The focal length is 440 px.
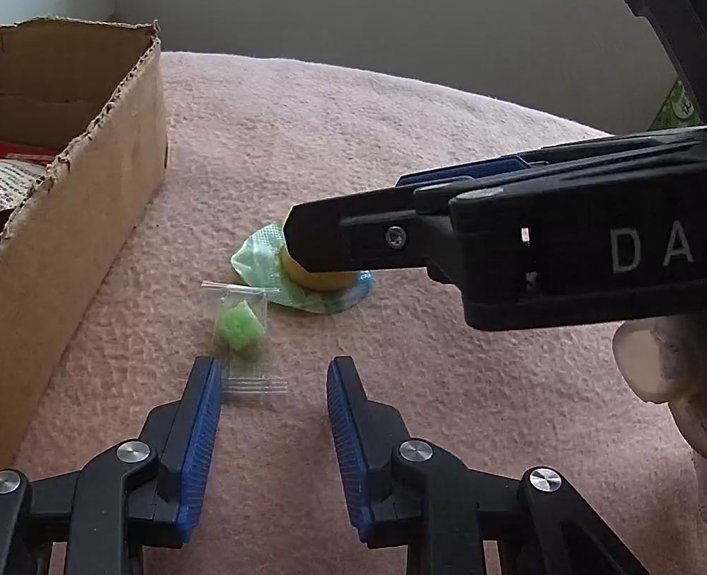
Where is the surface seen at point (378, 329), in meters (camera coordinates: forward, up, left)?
(0.150, -0.015, -0.009)

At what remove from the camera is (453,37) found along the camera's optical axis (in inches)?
24.96

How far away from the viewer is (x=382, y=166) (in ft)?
0.657

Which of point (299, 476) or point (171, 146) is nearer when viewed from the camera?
point (299, 476)

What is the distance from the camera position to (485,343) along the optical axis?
15.8cm

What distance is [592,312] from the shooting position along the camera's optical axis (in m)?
0.062

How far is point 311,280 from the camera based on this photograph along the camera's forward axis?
0.147 metres

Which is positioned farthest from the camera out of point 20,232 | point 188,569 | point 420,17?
point 420,17

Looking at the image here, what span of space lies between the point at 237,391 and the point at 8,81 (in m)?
0.172

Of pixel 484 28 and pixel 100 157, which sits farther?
pixel 484 28

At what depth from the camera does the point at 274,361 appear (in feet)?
0.440

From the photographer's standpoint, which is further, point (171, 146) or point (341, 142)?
point (341, 142)

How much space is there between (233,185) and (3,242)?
0.114 metres

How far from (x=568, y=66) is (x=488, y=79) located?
6.86 inches

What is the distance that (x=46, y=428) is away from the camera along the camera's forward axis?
10.0cm

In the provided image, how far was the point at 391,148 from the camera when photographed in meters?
0.210

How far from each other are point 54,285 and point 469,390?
0.133 meters

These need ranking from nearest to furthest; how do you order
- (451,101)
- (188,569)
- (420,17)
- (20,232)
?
1. (20,232)
2. (188,569)
3. (451,101)
4. (420,17)

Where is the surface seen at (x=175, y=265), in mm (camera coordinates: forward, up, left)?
(143, 7, 62)

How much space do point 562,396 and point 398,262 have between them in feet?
0.324

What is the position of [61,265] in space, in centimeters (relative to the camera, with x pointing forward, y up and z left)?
(9.4, 0.5, 7.4)

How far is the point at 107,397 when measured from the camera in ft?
0.365

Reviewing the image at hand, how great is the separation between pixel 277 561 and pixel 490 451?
0.075 metres
